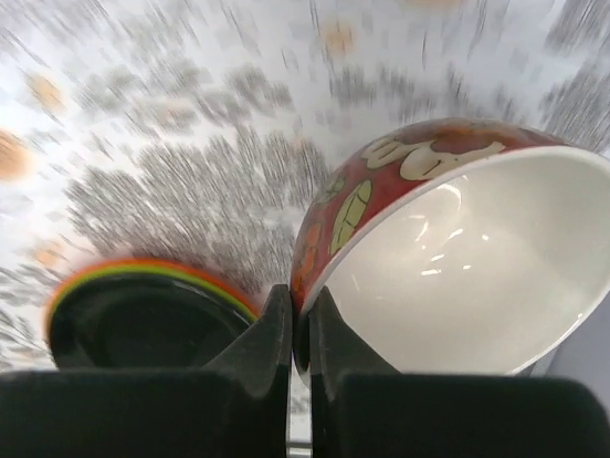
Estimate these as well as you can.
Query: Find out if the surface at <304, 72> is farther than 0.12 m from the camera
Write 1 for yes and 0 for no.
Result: 1
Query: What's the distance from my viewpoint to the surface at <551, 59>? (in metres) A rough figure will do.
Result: 0.20 m.
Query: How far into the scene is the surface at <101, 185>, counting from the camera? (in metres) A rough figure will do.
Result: 0.24 m.
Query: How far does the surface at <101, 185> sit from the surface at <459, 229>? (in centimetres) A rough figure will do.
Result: 19 cm.
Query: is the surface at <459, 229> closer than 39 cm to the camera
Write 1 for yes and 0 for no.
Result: 1
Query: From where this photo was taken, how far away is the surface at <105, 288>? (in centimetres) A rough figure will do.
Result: 24 cm.
